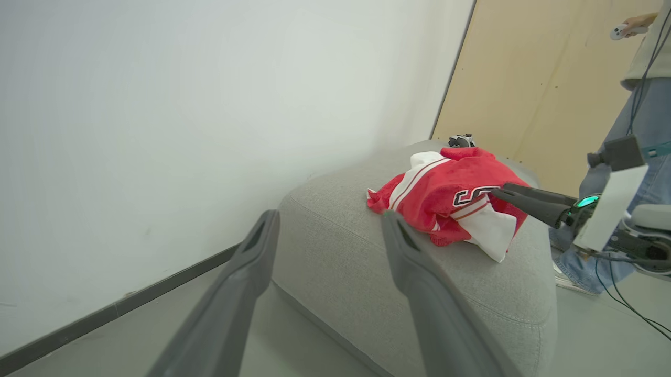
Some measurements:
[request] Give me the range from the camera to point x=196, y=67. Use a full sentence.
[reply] From where the picture was taken, point x=196, y=67 is about 0.544 m away.
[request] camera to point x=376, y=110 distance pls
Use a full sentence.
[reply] In this image, the depth of point x=376, y=110 is roughly 1.281 m.
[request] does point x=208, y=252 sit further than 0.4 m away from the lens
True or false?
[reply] true
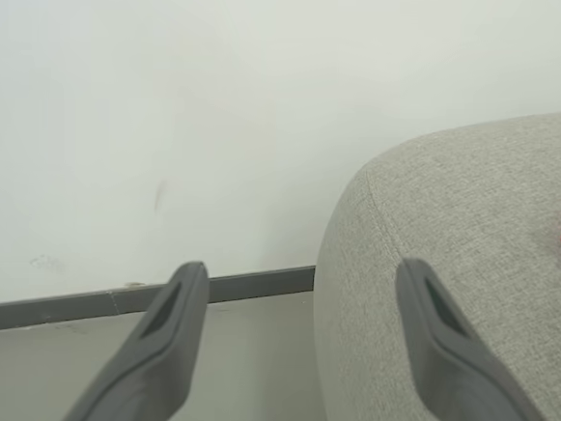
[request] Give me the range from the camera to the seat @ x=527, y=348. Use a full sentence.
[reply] From where the picture was taken, the seat @ x=527, y=348 is about 0.189 m away.
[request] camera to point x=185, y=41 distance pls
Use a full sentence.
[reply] In this image, the depth of point x=185, y=41 is roughly 0.550 m.
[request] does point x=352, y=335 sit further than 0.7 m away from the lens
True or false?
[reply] false
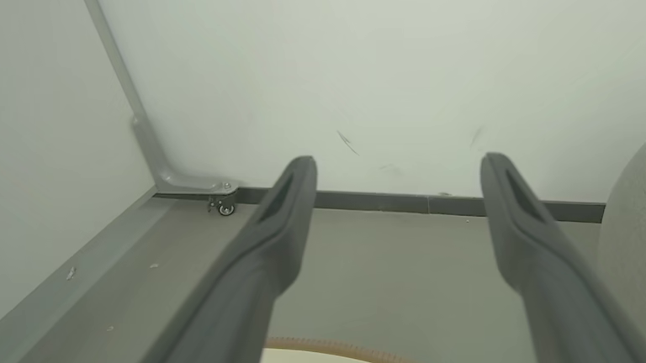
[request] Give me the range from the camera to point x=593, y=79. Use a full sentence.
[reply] From where the picture was taken, point x=593, y=79 is about 0.632 m away.
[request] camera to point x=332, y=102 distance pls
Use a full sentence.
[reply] In this image, the depth of point x=332, y=102 is roughly 0.840 m.
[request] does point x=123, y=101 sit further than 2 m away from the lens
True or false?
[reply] false
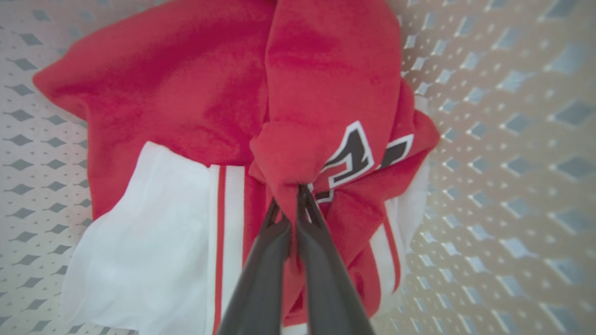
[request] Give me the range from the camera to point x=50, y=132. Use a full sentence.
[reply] From where the picture was taken, point x=50, y=132 is about 0.120 m away.
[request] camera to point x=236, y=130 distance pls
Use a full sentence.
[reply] In this image, the depth of point x=236, y=130 is roughly 0.145 m.
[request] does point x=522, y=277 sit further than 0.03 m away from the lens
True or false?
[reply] true
